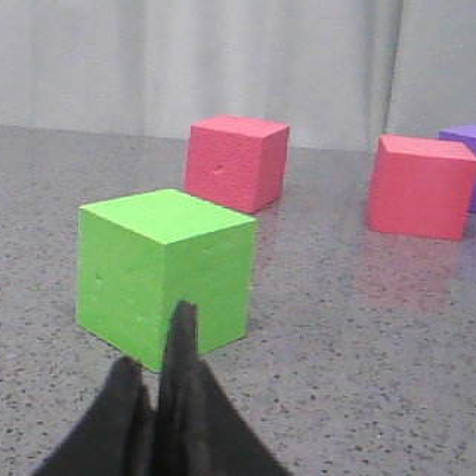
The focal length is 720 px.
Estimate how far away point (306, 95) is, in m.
0.77
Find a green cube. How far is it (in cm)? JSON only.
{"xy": [158, 249], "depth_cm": 30.3}
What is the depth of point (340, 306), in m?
0.40
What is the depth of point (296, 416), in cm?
29.7
